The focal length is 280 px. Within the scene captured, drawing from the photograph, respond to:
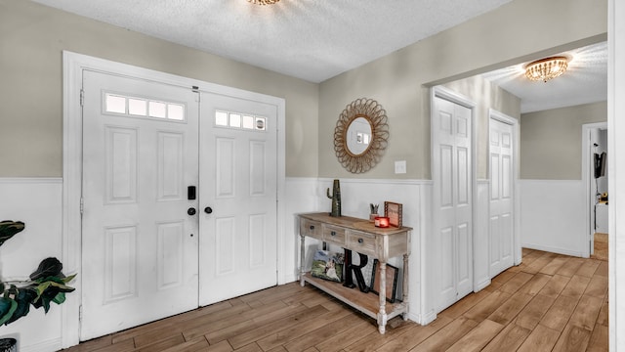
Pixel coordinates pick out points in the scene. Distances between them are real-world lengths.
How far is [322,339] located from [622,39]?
2.40m

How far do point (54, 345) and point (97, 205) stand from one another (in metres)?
0.99

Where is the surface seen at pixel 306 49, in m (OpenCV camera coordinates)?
(-0.06, -1.17, 2.56)

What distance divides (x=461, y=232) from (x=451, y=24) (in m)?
1.92

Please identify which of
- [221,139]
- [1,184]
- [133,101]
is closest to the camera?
[1,184]

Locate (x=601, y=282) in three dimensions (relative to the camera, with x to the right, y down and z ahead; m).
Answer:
(3.36, 1.23, 3.22)

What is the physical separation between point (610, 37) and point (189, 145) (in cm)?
276

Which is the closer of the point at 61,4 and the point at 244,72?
the point at 61,4

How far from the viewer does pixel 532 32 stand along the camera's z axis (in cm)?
177

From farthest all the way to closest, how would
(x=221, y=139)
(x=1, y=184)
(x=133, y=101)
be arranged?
1. (x=221, y=139)
2. (x=133, y=101)
3. (x=1, y=184)

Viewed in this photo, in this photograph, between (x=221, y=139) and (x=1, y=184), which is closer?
(x=1, y=184)

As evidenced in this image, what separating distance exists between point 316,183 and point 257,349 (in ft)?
6.29

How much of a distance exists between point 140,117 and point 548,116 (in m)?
5.77

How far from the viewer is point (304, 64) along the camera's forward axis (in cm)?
289

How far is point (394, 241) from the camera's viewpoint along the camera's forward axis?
89.1 inches

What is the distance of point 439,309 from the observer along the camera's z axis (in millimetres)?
2545

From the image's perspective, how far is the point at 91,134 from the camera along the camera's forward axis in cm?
208

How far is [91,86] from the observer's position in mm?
2082

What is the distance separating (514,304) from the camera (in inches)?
106

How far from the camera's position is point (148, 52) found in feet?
7.63

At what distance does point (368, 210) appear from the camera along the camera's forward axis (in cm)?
283

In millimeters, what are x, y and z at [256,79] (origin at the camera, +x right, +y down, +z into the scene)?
(-596, -1021, 2932)

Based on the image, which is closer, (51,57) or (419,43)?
(51,57)
